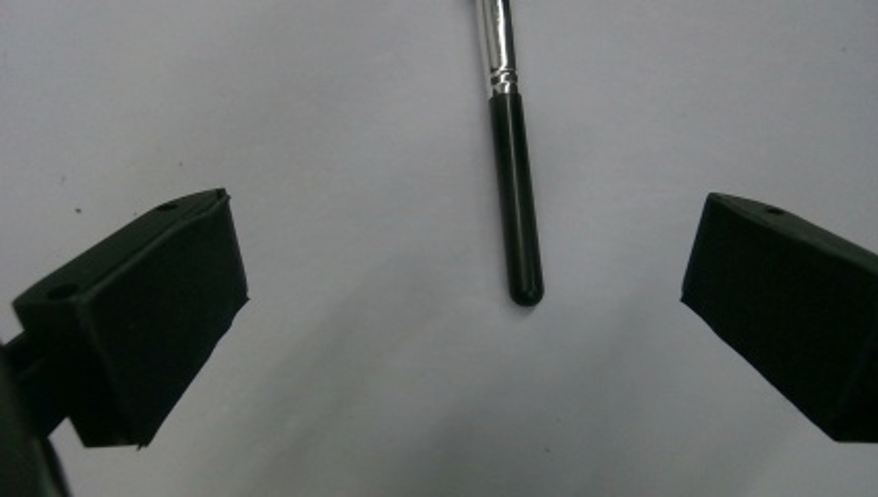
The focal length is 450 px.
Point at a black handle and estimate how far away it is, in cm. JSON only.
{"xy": [508, 114], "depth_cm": 16.1}
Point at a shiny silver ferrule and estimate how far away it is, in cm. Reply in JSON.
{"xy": [491, 23], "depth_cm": 17.4}
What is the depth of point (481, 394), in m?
0.153
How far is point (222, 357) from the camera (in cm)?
15.4
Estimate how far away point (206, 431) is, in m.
0.149
